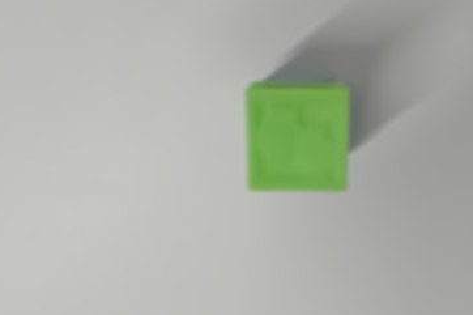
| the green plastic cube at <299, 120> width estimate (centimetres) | 5.2 |
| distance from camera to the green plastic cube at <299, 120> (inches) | 13.6 |
